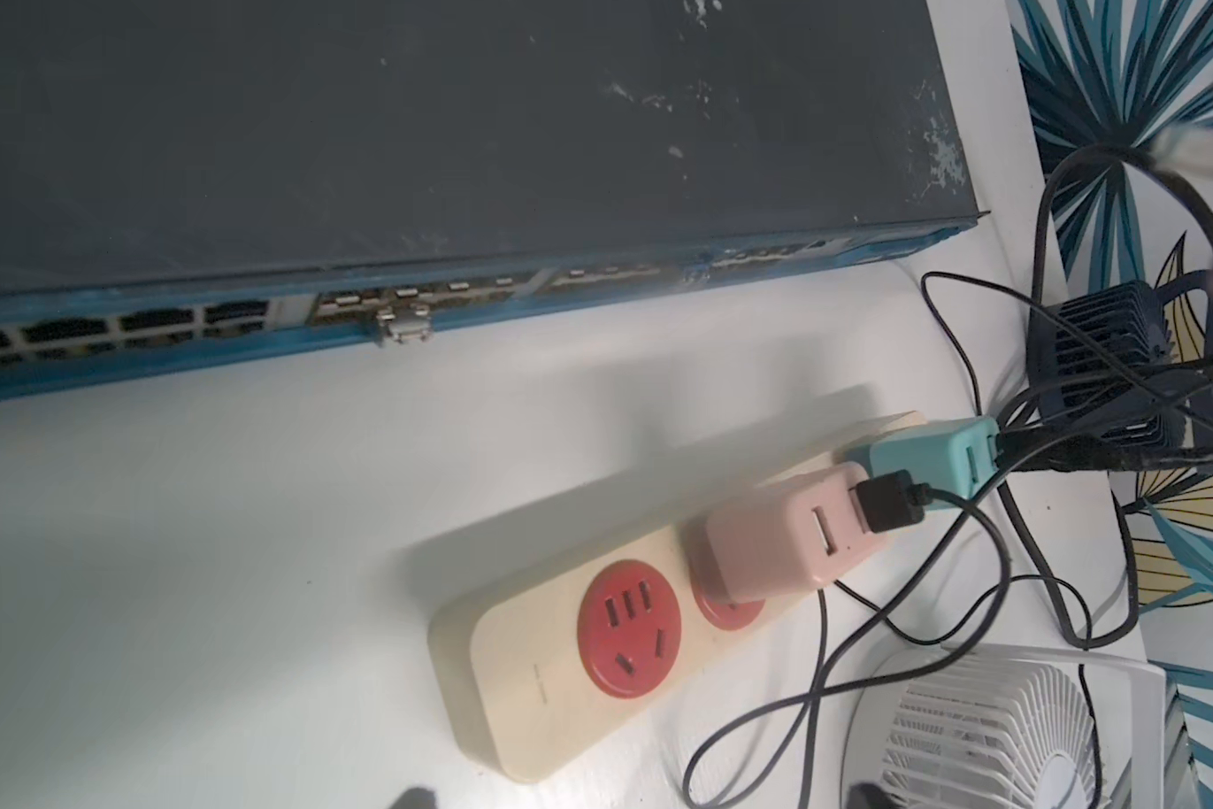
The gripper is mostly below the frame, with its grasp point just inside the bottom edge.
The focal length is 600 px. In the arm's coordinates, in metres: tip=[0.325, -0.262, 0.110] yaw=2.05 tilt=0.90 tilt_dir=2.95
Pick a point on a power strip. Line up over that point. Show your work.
Power strip: at (517, 679)
Where the gripper would land: (460, 730)
Offset right in the image ≈ 0.010 m
Offset up in the image ≈ 0.012 m
Image right, in the arm's axes = (cos(yaw), sin(yaw)) = (cos(2.05), sin(2.05)) = (-0.461, 0.887)
Image up, in the arm's axes = (-sin(yaw), cos(yaw)) = (-0.887, -0.461)
Move = offset right × image right + offset up × image up = 0.010 × (-0.461, 0.887) + 0.012 × (-0.887, -0.461) = (-0.015, 0.003) m
New position = tip + move = (0.325, -0.262) + (-0.015, 0.003) = (0.310, -0.259) m
Distance to move = √((-0.015)² + 0.003²) = 0.015 m
Lined up before moving (within 0.02 m)? 0.015 < 0.02, so yes
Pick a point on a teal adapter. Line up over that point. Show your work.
Teal adapter: at (930, 453)
Where the gripper would land: (460, 730)
Offset right in the image ≈ 0.145 m
Offset up in the image ≈ 0.077 m
Image right, in the arm's axes = (cos(yaw), sin(yaw)) = (cos(2.05), sin(2.05)) = (-0.461, 0.887)
Image up, in the arm's axes = (-sin(yaw), cos(yaw)) = (-0.887, -0.461)
Move = offset right × image right + offset up × image up = 0.145 × (-0.461, 0.887) + 0.077 × (-0.887, -0.461) = (-0.135, 0.093) m
New position = tip + move = (0.325, -0.262) + (-0.135, 0.093) = (0.190, -0.169) m
Distance to move = √((-0.135)² + 0.093²) = 0.164 m
Lined up before moving (within 0.02 m)? 0.164 ≥ 0.02, so no
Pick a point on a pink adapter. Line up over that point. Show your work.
Pink adapter: at (784, 533)
Where the gripper would land: (460, 730)
Offset right in the image ≈ 0.063 m
Offset up in the image ≈ 0.046 m
Image right, in the arm's axes = (cos(yaw), sin(yaw)) = (cos(2.05), sin(2.05)) = (-0.461, 0.887)
Image up, in the arm's axes = (-sin(yaw), cos(yaw)) = (-0.887, -0.461)
Move = offset right × image right + offset up × image up = 0.063 × (-0.461, 0.887) + 0.046 × (-0.887, -0.461) = (-0.070, 0.035) m
New position = tip + move = (0.325, -0.262) + (-0.070, 0.035) = (0.255, -0.227) m
Distance to move = √((-0.070)² + 0.035²) = 0.078 m
Lined up before moving (within 0.02 m)? 0.078 ≥ 0.02, so no
